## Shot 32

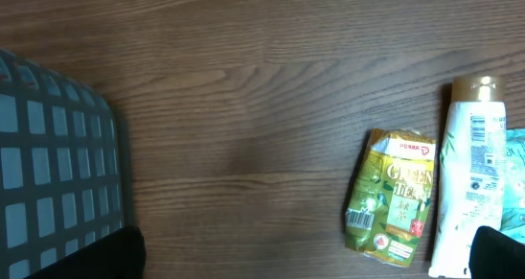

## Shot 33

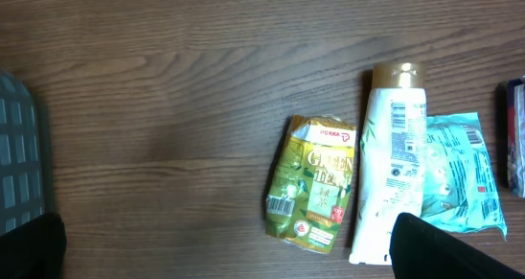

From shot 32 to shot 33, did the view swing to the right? Yes
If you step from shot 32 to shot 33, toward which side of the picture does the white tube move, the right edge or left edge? Left edge
